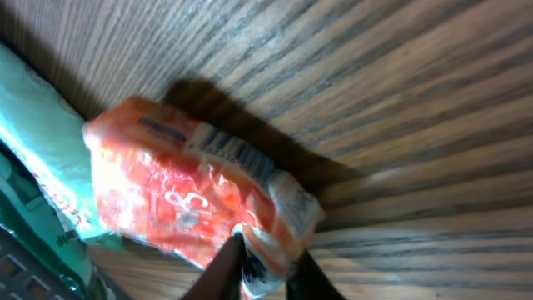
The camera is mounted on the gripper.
<question>what's the side-to-side gap from the fingers to the green packet at (28, 217)
(Unit: cm)</question>
<answer>11.1 centimetres to the left.</answer>
<question>Please estimate how far the green packet at (28, 217) lies ahead of the gripper tips along its pointing axis. (Unit: cm)</question>
<answer>~2.9 centimetres.</answer>
